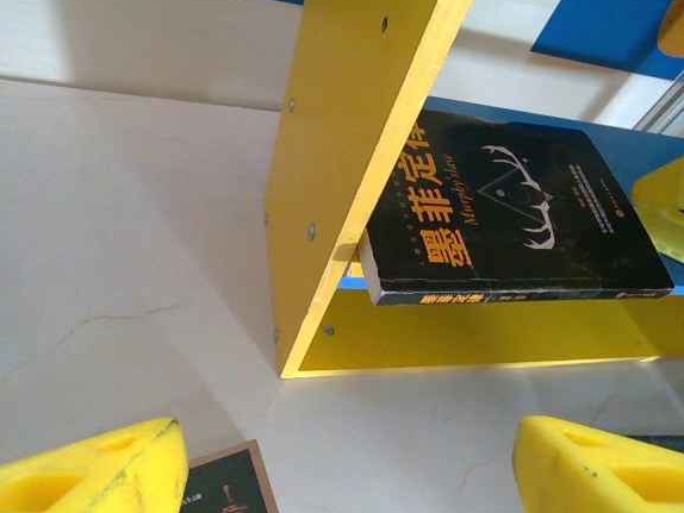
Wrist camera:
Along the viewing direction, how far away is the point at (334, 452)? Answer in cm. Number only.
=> 34.7
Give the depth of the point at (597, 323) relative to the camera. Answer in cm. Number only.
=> 49.2
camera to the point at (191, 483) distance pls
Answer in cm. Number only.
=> 29.4
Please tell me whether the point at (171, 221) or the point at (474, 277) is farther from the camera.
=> point at (171, 221)
